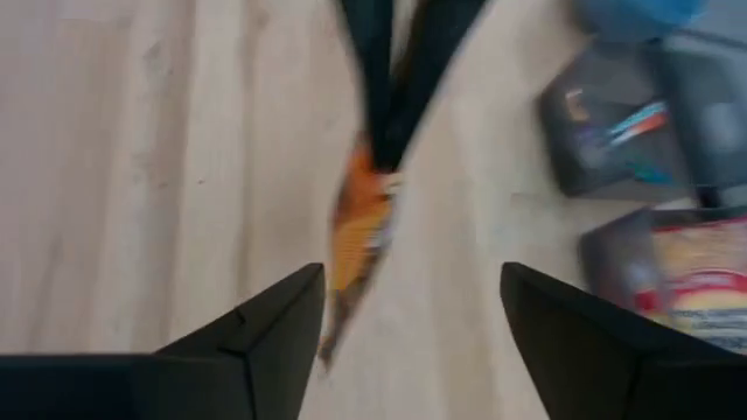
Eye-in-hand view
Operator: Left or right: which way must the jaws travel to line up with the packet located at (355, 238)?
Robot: Left
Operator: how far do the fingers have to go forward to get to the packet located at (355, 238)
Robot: 2.7 centimeters
